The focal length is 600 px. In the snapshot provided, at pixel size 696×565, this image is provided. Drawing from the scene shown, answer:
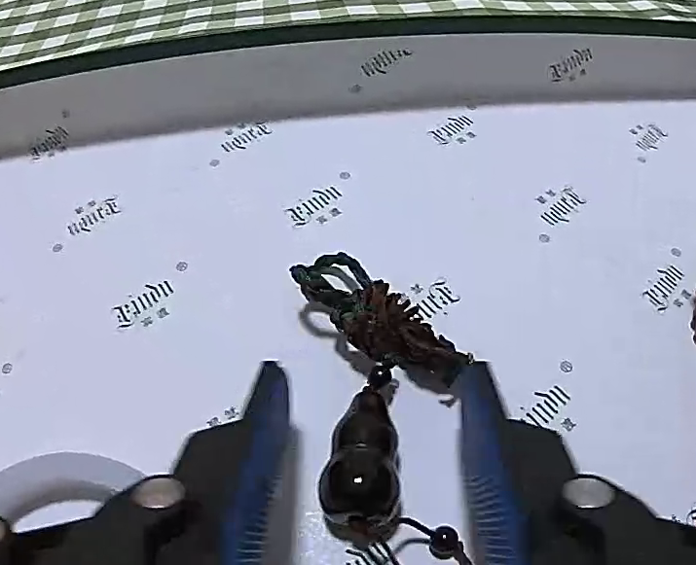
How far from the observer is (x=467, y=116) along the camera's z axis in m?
0.209

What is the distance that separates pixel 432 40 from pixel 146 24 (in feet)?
0.588

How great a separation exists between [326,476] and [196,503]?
0.039 metres

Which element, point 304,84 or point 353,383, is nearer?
point 353,383

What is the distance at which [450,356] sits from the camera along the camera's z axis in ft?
0.466

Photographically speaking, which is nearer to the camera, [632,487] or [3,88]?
[632,487]

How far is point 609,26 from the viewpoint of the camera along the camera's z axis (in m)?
0.196

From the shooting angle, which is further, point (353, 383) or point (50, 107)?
point (50, 107)

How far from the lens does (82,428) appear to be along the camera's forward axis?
137 millimetres

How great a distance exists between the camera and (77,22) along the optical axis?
1.004ft

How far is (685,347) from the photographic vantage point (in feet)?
0.484

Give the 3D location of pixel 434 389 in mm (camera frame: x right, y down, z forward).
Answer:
(21, 26, 144)

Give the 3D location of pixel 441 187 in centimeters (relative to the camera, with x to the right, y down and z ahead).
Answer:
(2.9, -3.0, 18.6)

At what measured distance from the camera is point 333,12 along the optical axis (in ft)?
0.933

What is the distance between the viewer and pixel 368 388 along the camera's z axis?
13.5 cm

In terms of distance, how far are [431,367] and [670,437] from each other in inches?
2.53

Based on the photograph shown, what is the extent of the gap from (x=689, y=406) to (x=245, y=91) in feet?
0.564

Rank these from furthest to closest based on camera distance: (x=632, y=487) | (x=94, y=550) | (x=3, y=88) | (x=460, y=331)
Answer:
1. (x=3, y=88)
2. (x=460, y=331)
3. (x=632, y=487)
4. (x=94, y=550)

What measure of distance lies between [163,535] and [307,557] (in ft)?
0.170

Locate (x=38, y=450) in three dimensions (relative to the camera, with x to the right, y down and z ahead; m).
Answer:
(-0.078, 0.044, 0.133)

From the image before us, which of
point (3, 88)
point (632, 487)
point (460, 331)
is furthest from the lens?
point (3, 88)

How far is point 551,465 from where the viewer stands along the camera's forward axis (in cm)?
8.9

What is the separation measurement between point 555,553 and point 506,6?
0.293 metres
